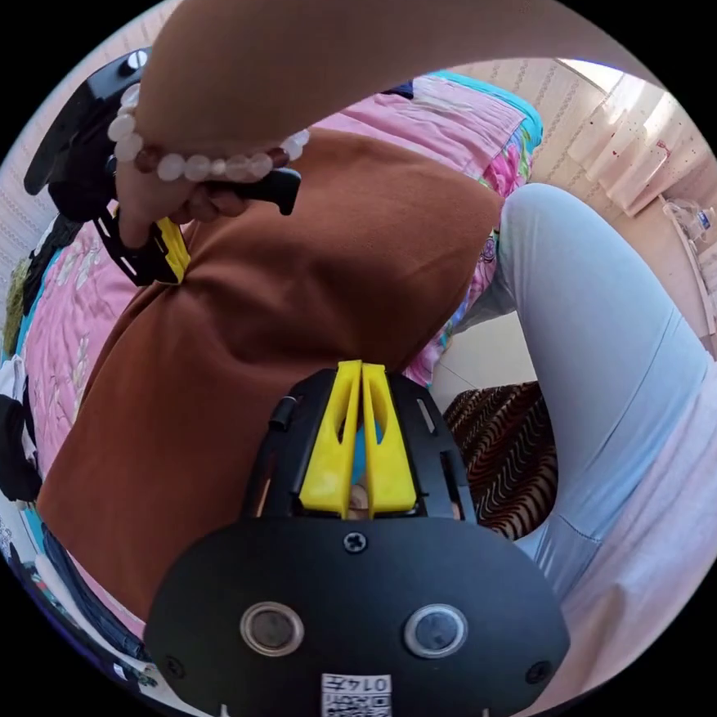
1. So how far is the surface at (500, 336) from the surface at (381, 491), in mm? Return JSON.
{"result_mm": 935}
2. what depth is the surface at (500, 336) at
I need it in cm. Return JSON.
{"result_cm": 80.5}
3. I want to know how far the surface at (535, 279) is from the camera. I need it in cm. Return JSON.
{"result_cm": 22.7}
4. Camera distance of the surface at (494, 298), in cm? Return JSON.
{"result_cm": 38.7}
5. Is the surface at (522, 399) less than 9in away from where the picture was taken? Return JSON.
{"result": false}
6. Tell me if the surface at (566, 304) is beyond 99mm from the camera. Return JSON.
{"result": true}
